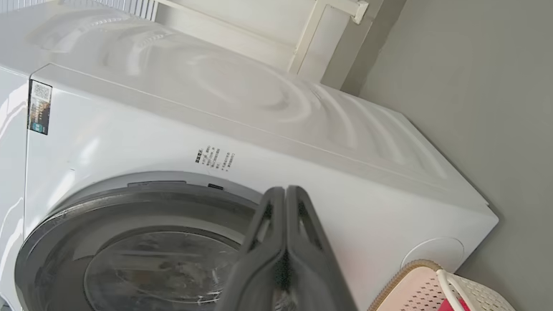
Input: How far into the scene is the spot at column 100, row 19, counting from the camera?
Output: 61.1 centimetres.
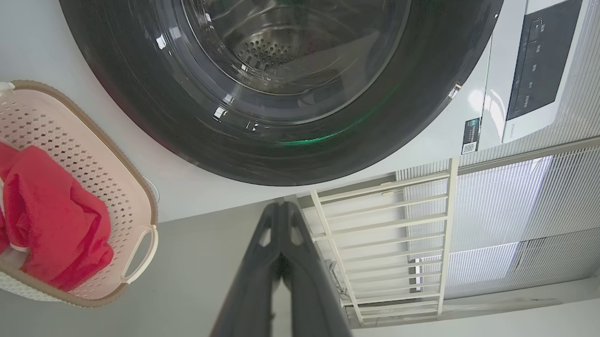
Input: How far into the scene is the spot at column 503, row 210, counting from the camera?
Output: 179.2 centimetres.
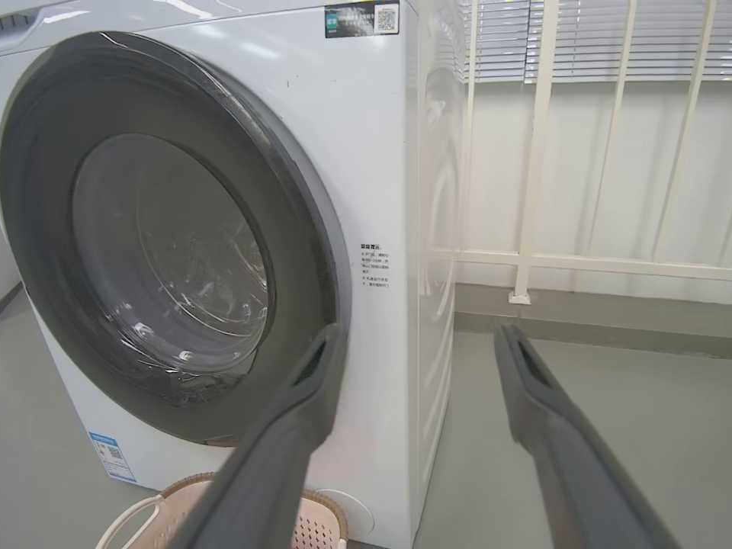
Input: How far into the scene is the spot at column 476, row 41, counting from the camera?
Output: 97.9 centimetres.
